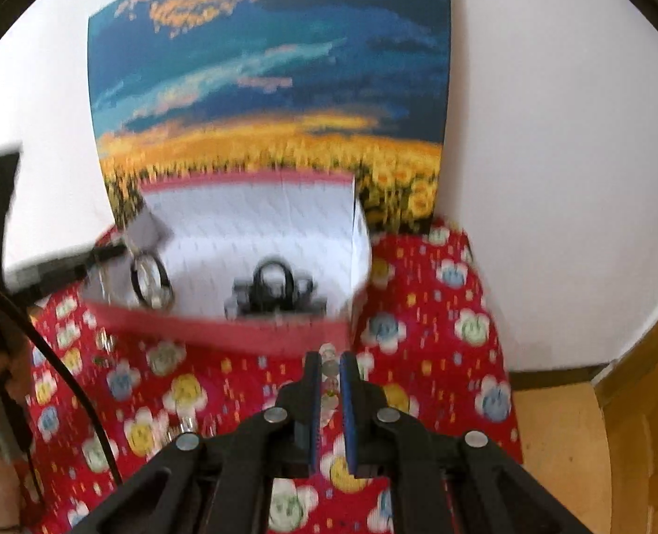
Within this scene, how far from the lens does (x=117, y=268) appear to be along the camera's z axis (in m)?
0.28

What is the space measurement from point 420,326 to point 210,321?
0.17m

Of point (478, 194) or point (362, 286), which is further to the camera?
point (478, 194)

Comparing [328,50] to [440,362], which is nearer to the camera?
[440,362]

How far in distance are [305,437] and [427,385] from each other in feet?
0.53

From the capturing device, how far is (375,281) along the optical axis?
288 millimetres

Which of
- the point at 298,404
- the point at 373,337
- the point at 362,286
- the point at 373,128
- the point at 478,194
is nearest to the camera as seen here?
the point at 298,404

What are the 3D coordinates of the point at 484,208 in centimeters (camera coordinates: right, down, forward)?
(22.5, -8.7, 36.8)

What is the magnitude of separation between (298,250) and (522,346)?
23.01 inches

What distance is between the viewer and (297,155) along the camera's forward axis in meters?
0.31

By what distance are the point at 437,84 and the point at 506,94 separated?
0.375 ft

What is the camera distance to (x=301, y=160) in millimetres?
317

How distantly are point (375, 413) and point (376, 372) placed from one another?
139mm

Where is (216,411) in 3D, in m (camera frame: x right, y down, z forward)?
(-0.085, 0.107, 0.185)

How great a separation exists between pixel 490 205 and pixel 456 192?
5.9 centimetres

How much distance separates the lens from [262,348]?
216 mm

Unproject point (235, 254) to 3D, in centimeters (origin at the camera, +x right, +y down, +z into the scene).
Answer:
(-10.9, -1.5, 32.2)

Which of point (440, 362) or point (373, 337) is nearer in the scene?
point (440, 362)

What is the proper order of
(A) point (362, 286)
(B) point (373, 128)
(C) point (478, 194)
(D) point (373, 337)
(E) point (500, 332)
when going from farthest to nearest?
(E) point (500, 332) > (C) point (478, 194) > (B) point (373, 128) > (D) point (373, 337) > (A) point (362, 286)

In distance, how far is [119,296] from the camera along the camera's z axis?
26.8 centimetres

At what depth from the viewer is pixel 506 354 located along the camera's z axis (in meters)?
0.58

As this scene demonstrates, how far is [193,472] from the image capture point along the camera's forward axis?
0.165 ft

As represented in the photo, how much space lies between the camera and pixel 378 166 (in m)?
0.31
